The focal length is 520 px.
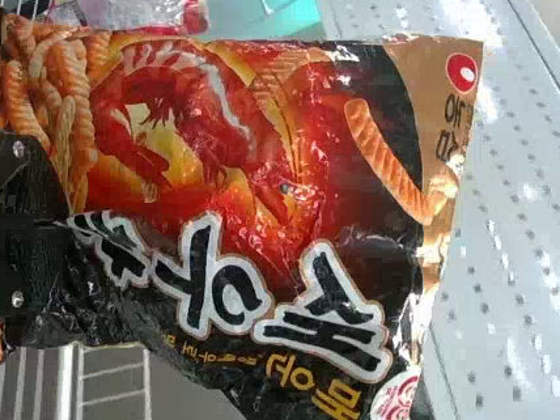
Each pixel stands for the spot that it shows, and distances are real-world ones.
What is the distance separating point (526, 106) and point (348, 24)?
8.46 inches

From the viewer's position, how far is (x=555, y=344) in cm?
37.9

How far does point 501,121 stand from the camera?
1.546ft

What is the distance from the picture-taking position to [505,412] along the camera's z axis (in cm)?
36.9

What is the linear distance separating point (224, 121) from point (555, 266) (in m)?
0.338

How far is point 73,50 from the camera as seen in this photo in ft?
0.594

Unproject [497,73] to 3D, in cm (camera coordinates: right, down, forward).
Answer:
(20.1, -12.7, 49.5)

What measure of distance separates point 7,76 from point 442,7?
1.581ft

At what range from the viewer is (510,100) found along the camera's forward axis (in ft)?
1.568

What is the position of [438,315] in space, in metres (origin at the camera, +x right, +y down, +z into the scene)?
(0.124, 0.084, 0.414)

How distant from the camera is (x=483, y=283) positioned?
0.413 metres

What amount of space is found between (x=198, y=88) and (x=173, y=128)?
1.5 cm

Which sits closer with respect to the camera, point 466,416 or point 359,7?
point 466,416

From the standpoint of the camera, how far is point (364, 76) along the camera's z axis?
16.5cm

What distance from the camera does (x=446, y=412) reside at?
1.248 feet

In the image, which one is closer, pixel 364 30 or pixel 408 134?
pixel 408 134

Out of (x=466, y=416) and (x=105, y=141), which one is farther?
(x=466, y=416)

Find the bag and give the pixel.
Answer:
(224, 185)
